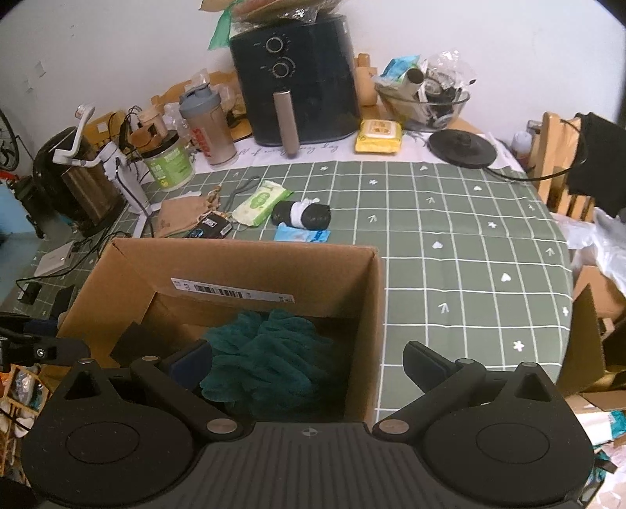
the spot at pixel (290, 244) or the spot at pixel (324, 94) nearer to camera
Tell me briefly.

The spot at pixel (290, 244) is closer.

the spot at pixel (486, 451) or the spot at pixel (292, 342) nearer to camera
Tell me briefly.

The spot at pixel (486, 451) is closer.

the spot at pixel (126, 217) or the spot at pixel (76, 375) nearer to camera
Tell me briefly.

The spot at pixel (76, 375) is closer.

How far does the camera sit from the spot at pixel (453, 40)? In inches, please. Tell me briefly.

Maybe 22.3 in.

